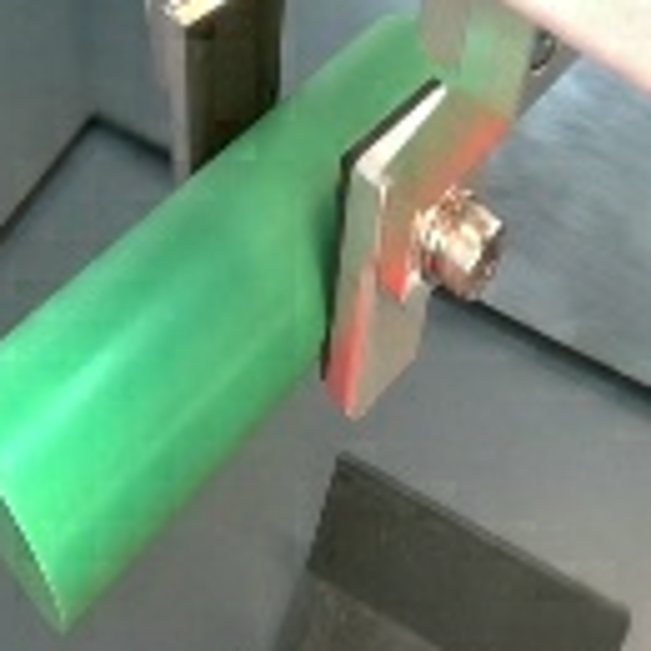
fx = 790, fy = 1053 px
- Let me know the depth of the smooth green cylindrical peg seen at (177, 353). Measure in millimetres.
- 124 millimetres
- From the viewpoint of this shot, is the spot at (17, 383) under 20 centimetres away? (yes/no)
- Yes
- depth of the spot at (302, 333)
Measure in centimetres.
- 14 centimetres
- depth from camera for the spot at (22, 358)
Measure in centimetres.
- 12 centimetres
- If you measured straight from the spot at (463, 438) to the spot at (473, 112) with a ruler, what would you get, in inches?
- 10 inches
